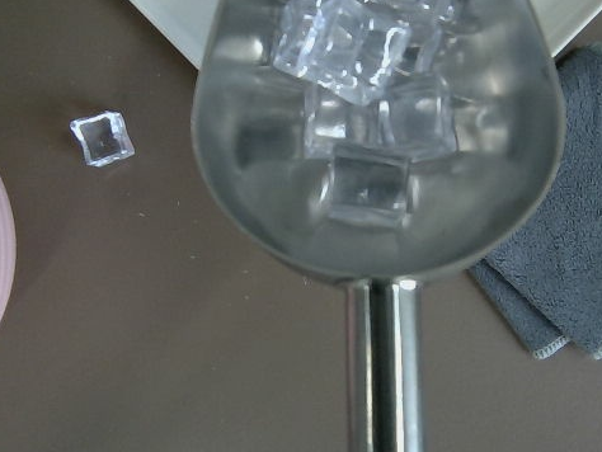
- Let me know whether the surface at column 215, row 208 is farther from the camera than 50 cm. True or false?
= false
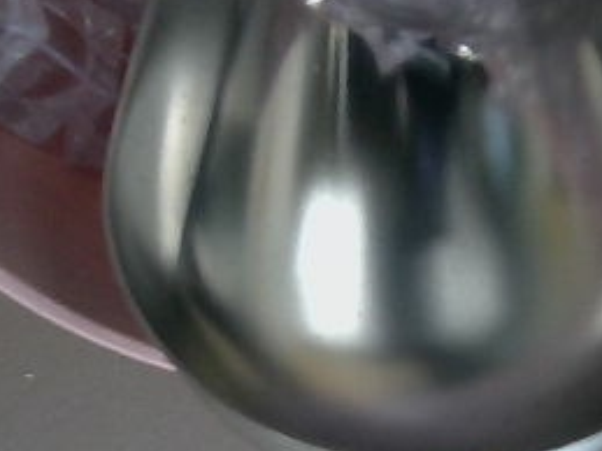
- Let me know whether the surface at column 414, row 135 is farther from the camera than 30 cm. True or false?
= false
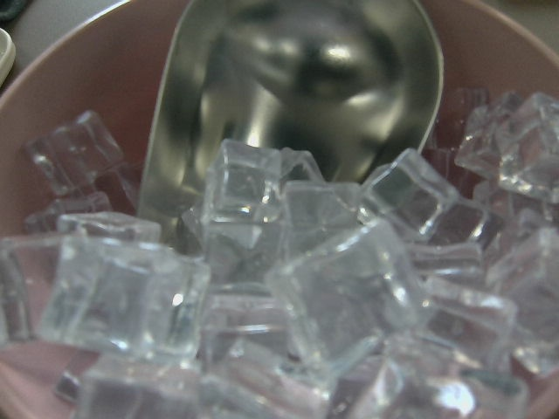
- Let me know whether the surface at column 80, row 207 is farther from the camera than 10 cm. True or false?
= true
